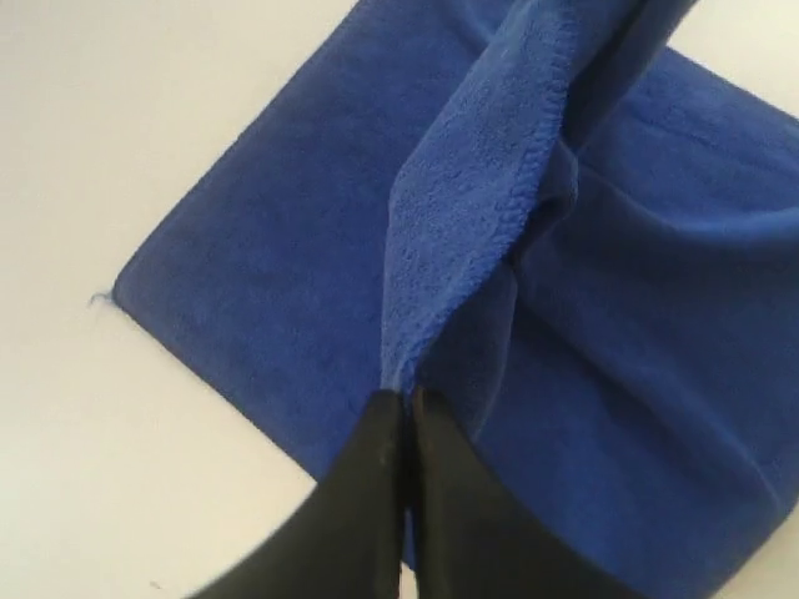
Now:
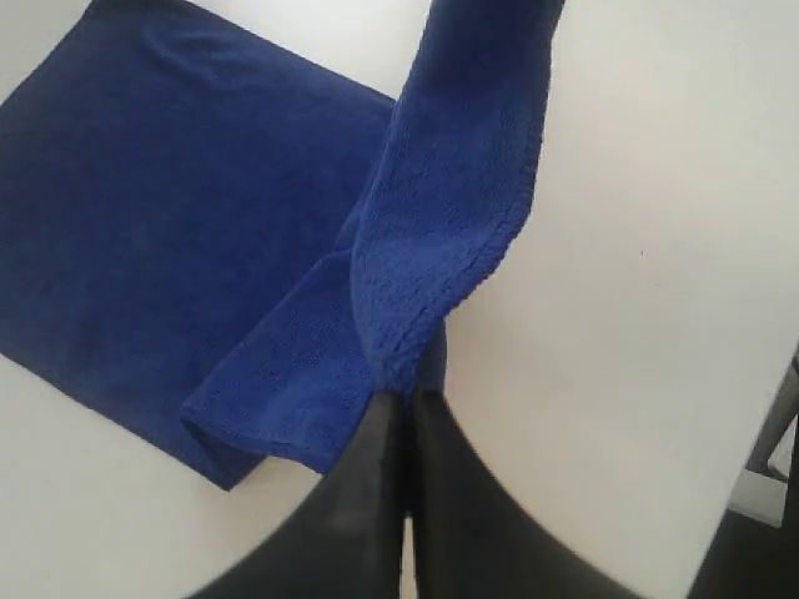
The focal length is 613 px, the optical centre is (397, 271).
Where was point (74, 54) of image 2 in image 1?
[364, 32]
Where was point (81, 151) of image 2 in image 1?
[372, 177]
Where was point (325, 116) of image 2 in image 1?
[720, 160]
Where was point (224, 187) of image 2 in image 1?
[562, 257]
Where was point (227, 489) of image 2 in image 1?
out of view
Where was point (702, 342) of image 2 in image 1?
out of view
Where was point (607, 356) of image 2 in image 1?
out of view
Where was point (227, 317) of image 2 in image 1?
[564, 459]
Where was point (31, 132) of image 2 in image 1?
[310, 143]
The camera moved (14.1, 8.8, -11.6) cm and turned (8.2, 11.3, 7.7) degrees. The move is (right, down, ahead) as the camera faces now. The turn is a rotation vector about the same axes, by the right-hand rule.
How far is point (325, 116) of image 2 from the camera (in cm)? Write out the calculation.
In image 1: (720, 160)
Lens distortion: small
Corrected for the turn = (720, 160) rotated by (-8.2, -11.3, -7.7) degrees = (564, 223)
Parallax in x = 564 − 325 = 239 px
Pixels from centre = 564 − 397 = 167 px
Depth = (focal length × move right − pixels from centre × move ahead) / parallax = (613 × 14.1 − 167 × (-11.6)) / 239 = (8643.3 − (-1937.2)) / 239 = 10580.5 / 239 = 44.3 cm
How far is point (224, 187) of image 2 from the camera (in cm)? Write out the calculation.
In image 1: (562, 257)
Lens distortion: small
Corrected for the turn = (562, 257) rotated by (-8.2, -11.3, -7.7) degrees = (441, 331)
Parallax in x = 441 − 224 = 217 px
Pixels from centre = 441 − 397 = 44 px
Depth = (focal length × move right − pixels from centre × move ahead) / parallax = (613 × 14.1 − 44 × (-11.6)) / 217 = (8643.3 − (-510.4)) / 217 = 9153.7 / 217 = 42.2 cm
